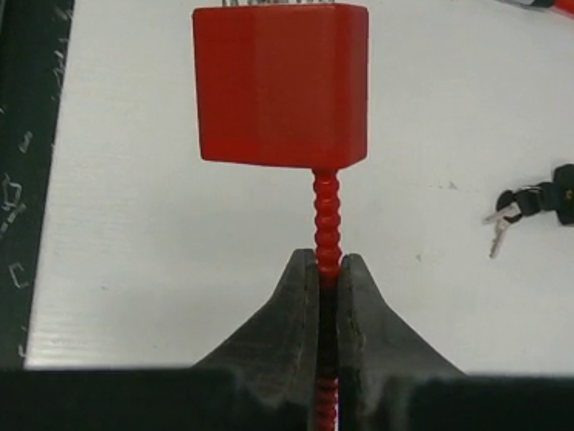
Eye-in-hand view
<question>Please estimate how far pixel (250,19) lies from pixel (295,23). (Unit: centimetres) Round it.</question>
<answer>1 centimetre</answer>
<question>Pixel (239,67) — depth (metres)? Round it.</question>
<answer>0.11 metres</answer>
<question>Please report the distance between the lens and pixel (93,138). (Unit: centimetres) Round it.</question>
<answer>37 centimetres</answer>
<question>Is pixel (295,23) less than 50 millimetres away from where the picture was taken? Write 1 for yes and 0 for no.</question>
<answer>0</answer>
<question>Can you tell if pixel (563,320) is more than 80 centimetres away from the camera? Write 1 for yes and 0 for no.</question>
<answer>0</answer>
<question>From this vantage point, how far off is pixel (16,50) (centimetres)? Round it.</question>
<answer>37 centimetres</answer>
